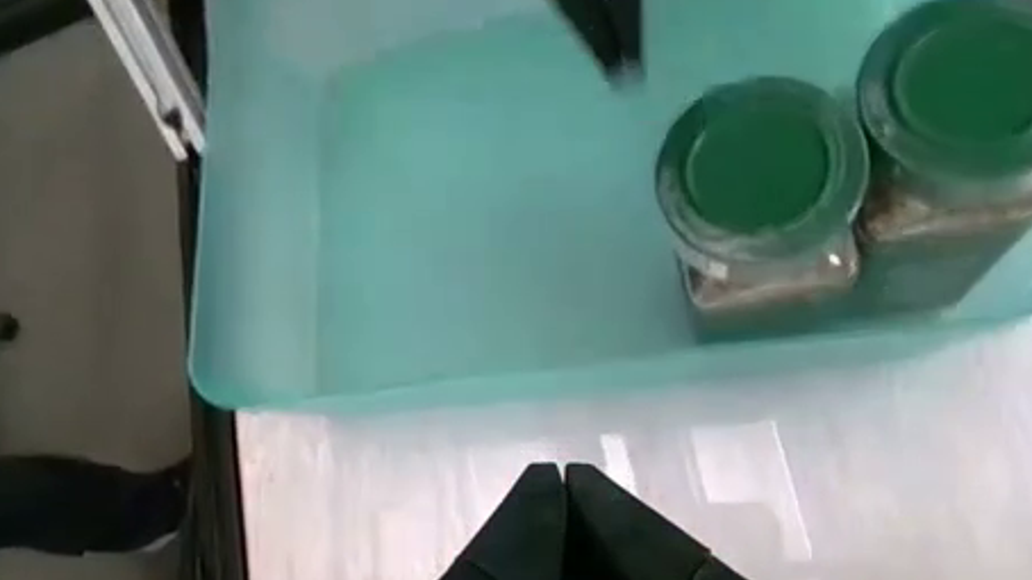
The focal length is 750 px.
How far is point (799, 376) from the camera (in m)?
0.26
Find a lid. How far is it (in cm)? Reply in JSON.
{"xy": [980, 69], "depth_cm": 15.3}
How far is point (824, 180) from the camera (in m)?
0.16
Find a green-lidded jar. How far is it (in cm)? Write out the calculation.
Pixel: (764, 151)
Edge pixels: (662, 205), (860, 205)
Size in the image = 860 − 662 = 198 px
Actual size ≈ 4.3 cm
Distance from the camera = focal length × actual size ÷ size in the image = 750 × 4.3 ÷ 198 = 16.3 cm
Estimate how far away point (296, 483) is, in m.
0.30
